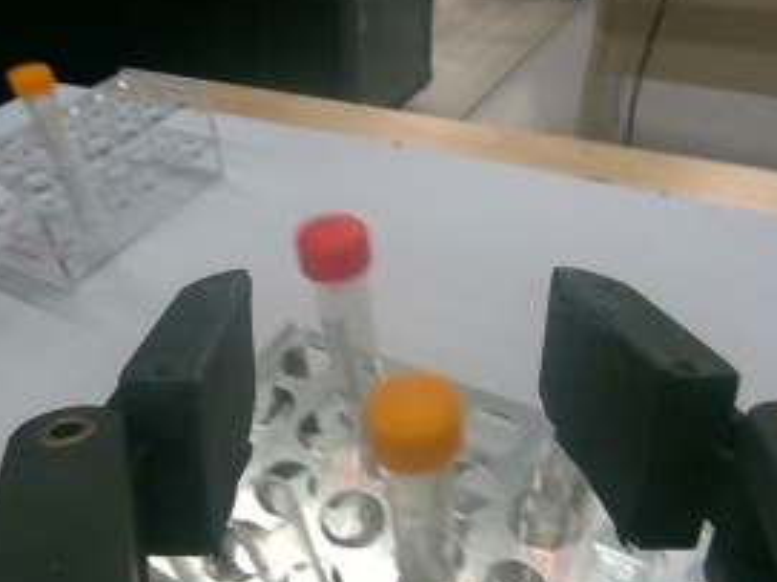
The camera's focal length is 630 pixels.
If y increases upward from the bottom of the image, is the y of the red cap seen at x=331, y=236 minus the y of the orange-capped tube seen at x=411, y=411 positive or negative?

Positive

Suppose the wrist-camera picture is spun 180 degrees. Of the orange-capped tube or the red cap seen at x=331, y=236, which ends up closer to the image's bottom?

The red cap

